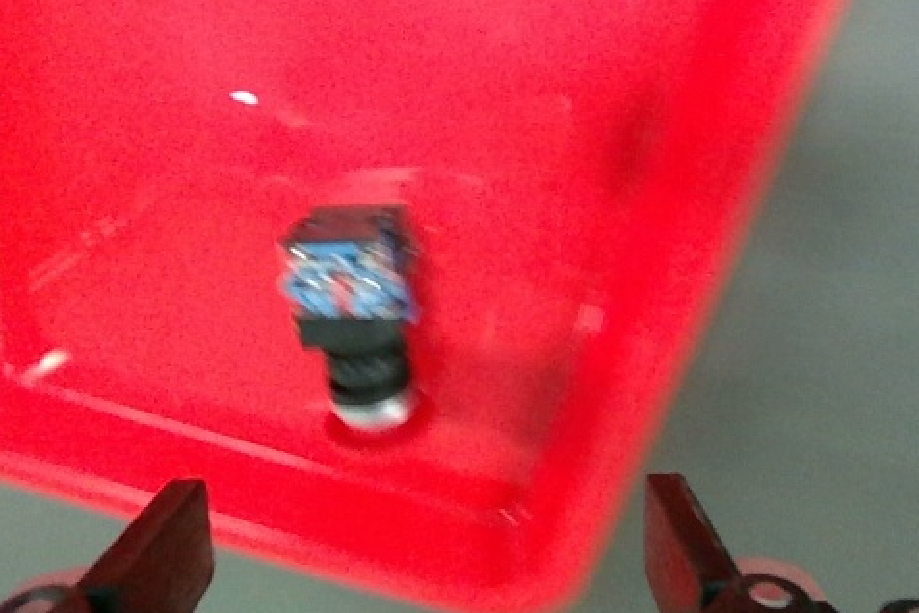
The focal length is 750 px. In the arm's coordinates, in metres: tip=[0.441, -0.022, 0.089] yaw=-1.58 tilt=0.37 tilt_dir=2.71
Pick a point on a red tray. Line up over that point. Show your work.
Red tray: pixel (147, 2)
Where the gripper would land: (491, 312)
Offset right in the image ≈ -0.102 m
Offset up in the image ≈ 0.100 m
Image right, in the arm's axes = (cos(yaw), sin(yaw)) = (cos(-1.58), sin(-1.58)) = (-0.009, -1.000)
Image up, in the arm's axes = (-sin(yaw), cos(yaw)) = (1.000, -0.009)
Move = offset right * image right + offset up * image up = -0.102 * (-0.009, -1.000) + 0.100 * (1.000, -0.009) = (0.101, 0.101) m
Goal = tip + move = (0.441, -0.022) + (0.101, 0.101) = (0.542, 0.079) m
Distance to move = sqrt(0.101^2 + 0.101^2) = 0.143 m
Already lined up (within 0.02 m)? 0.143 >= 0.02, so no
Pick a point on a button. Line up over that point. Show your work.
Button: pixel (353, 299)
Where the gripper would land: (491, 312)
Offset right in the image ≈ -0.038 m
Offset up in the image ≈ 0.017 m
Image right, in the arm's axes = (cos(yaw), sin(yaw)) = (cos(-1.58), sin(-1.58)) = (-0.009, -1.000)
Image up, in the arm's axes = (-sin(yaw), cos(yaw)) = (1.000, -0.009)
Move = offset right * image right + offset up * image up = -0.038 * (-0.009, -1.000) + 0.017 * (1.000, -0.009) = (0.017, 0.038) m
Goal = tip + move = (0.441, -0.022) + (0.017, 0.038) = (0.458, 0.016) m
Distance to move = sqrt(0.017^2 + 0.038^2) = 0.042 m
Already lined up (within 0.02 m)? 0.042 >= 0.02, so no
